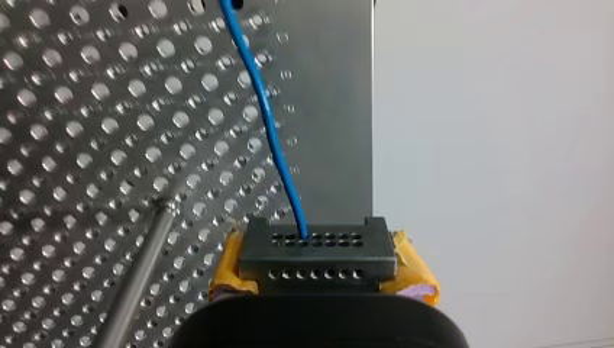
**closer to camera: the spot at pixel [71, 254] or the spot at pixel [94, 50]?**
the spot at pixel [94, 50]

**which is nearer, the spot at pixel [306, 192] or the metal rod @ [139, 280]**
the metal rod @ [139, 280]

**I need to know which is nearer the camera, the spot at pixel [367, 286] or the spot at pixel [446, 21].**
the spot at pixel [367, 286]

